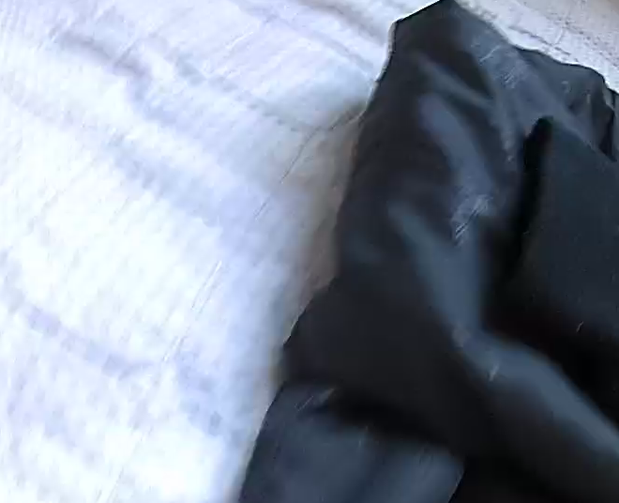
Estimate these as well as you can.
Pick the nearer of pixel (475, 266) and pixel (275, 485).
Answer:
pixel (275, 485)
Which of pixel (172, 378) and pixel (69, 177) is at the front, depth-wise?
Answer:
pixel (172, 378)
What's the camera's distance to pixel (285, 260)? In inches, please. A rough figure will do. Just the number.
Answer:
9
Measure how far pixel (172, 378) and pixel (475, 266) are from each other. In inches, please. A rough figure will do. Just the number.
Answer:
4
